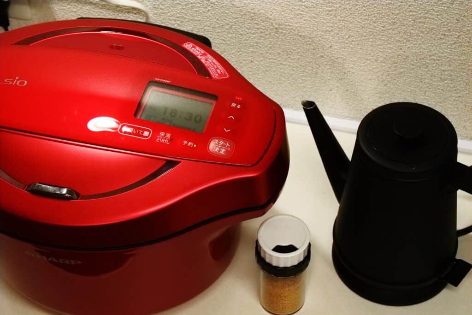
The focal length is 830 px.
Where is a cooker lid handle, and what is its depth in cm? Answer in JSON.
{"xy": [53, 191], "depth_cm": 78.0}
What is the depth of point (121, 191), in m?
0.78
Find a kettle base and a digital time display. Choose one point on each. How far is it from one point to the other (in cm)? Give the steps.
Kettle base: at (382, 292), depth ≈ 88.1 cm
Digital time display: at (176, 106), depth ≈ 83.7 cm
Gap in the image plane ≈ 29.1 cm
Depth gap = 88.1 − 83.7 = 4.4 cm
Total distance = √(gap in the image plane² + depth gap²) = √(29.1² + 4.4²) = 29.4 cm
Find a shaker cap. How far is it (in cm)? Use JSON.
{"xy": [283, 240], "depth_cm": 84.4}
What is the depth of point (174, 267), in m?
0.83
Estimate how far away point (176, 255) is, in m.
0.82
